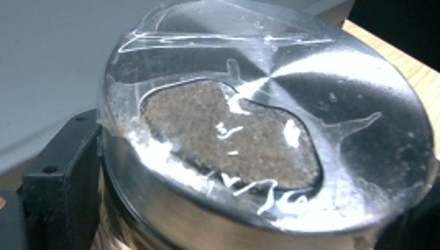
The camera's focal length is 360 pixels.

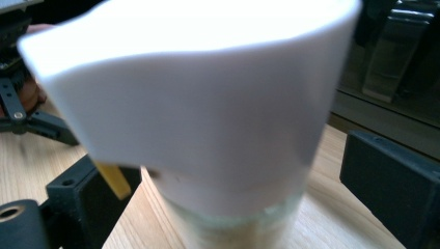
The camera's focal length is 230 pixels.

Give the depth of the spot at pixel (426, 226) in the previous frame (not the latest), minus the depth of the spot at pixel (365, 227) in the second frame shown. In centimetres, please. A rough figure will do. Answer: -5 cm
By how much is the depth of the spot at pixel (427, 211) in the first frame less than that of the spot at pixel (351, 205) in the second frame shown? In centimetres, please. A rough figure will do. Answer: 6 cm
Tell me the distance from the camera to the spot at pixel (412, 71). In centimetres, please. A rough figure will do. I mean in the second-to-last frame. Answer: roughly 45 cm
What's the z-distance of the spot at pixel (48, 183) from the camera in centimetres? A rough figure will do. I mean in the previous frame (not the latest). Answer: roughly 6 cm
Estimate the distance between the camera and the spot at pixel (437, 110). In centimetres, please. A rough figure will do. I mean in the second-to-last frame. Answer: roughly 41 cm
